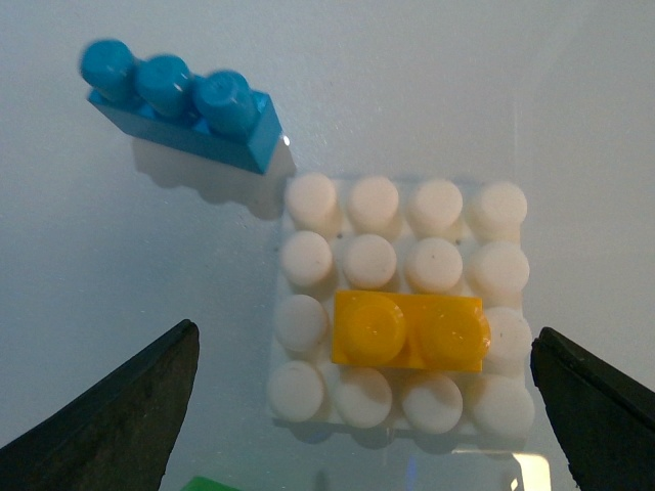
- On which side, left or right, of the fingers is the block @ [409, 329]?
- Right, I think.
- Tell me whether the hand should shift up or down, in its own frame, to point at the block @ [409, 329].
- It's down in the gripper's frame.
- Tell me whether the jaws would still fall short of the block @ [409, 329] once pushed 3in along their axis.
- No.
